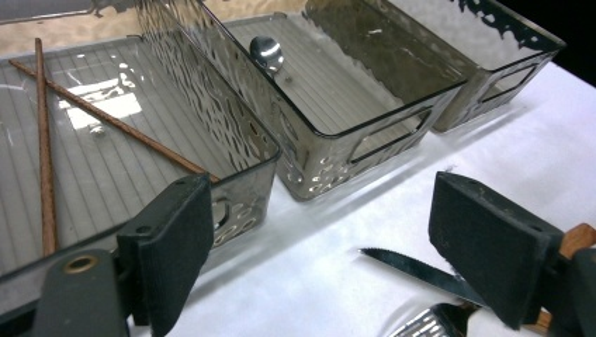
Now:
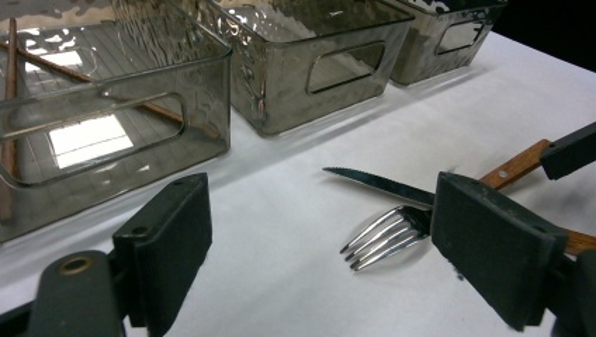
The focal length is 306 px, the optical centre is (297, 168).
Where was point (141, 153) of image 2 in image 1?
hidden
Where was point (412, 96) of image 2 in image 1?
[449, 145]
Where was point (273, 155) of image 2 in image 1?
[307, 224]
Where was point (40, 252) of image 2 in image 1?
out of view
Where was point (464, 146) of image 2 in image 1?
hidden
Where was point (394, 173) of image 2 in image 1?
[427, 250]
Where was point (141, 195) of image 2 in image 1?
hidden
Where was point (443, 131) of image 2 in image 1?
hidden
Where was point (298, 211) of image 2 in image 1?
[332, 297]
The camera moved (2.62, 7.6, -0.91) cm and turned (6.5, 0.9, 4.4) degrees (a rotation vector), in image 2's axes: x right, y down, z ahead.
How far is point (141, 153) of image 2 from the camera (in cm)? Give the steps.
In image 1: hidden, so can't triangulate
Estimated depth ≈ 17.2 cm
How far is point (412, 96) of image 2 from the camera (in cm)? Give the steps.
In image 1: (449, 145)
Lens distortion: small
Without the rotation = (449, 145) rotated by (-6.5, -0.9, -4.4) degrees = (442, 168)
Disparity in y = 168 − 96 = 72 px
Pixels from centre = 168 − 168 = 0 px
Depth = (focal length × move down − pixels from centre × move ahead) / disparity = (306 × 7.6 − 0 × (-0.91)) / 72 = (2325.6 − 0) / 72 = 2325.6 / 72 = 32.3 cm
